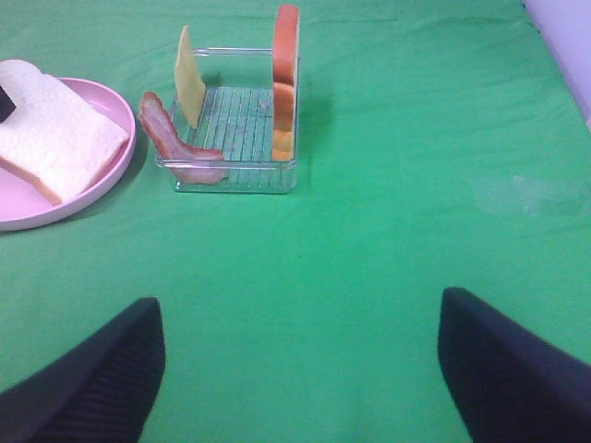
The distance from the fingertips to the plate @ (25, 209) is 418 mm.
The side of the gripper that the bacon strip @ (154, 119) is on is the left.
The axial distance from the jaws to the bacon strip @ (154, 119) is 332 mm.
